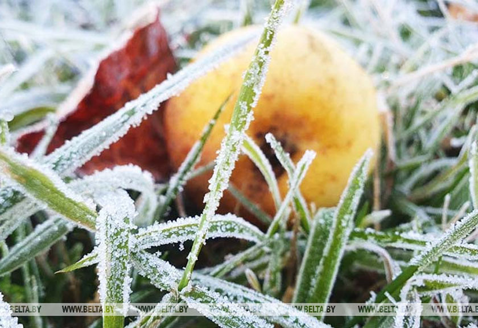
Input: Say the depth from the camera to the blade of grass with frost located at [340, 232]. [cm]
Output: Around 20.3 centimeters.
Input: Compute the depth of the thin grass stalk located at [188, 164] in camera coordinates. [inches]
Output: The camera is 8.5 inches from the thin grass stalk located at [188, 164].
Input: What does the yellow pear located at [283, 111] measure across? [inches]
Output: Close to 2.5 inches.
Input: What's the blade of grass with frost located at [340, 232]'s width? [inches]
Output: I'd say 0.2 inches.
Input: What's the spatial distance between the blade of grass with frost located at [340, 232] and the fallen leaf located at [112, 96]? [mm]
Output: That's roughly 86 millimeters.
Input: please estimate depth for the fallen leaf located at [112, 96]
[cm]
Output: It's 24.5 centimeters away.
